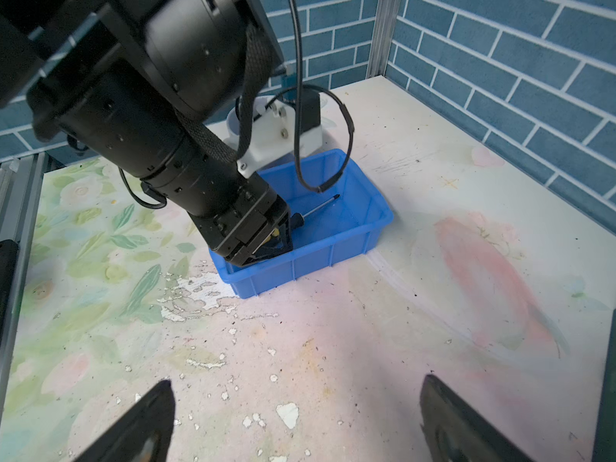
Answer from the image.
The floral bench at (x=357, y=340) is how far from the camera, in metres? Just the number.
0.278
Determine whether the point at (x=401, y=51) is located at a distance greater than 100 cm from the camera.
no
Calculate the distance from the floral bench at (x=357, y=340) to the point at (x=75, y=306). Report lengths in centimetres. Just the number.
33.1
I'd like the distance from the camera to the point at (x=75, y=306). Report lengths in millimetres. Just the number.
286
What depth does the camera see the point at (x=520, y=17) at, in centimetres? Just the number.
40.3
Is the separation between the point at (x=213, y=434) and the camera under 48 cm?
yes
